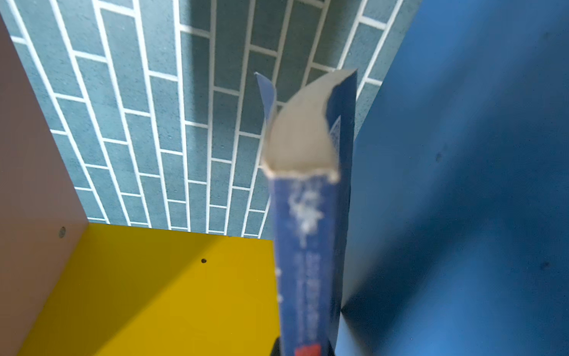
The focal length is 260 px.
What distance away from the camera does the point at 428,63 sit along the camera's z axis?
0.158 metres

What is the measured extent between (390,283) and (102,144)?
1.541 ft

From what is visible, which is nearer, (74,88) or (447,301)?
(447,301)

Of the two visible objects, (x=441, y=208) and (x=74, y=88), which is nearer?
(x=441, y=208)

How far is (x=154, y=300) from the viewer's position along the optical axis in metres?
0.258

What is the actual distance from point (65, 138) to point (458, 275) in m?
0.533

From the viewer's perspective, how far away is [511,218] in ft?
0.317

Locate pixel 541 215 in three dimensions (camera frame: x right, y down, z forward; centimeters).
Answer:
(9.2, 1.2, 8.7)

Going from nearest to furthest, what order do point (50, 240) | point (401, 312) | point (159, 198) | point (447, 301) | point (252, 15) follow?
point (447, 301) → point (401, 312) → point (50, 240) → point (252, 15) → point (159, 198)

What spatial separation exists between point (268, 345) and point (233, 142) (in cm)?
29.5

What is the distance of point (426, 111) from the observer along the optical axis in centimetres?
15.4

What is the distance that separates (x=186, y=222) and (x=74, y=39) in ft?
1.169

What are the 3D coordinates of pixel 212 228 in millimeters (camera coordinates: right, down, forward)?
(-165, 115, 611)

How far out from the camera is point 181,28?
1.085 ft

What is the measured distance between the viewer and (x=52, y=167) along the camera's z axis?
0.234m

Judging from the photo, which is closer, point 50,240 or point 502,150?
point 502,150

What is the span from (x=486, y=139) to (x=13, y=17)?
18.24 inches

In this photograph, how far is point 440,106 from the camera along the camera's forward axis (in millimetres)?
144

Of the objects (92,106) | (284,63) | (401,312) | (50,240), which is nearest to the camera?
(401,312)

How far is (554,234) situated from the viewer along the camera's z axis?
0.082 meters

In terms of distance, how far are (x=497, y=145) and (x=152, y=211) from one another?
1.925 feet

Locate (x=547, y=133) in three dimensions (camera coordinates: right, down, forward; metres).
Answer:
(0.096, -0.015, 0.090)

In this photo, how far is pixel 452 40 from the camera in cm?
14.3
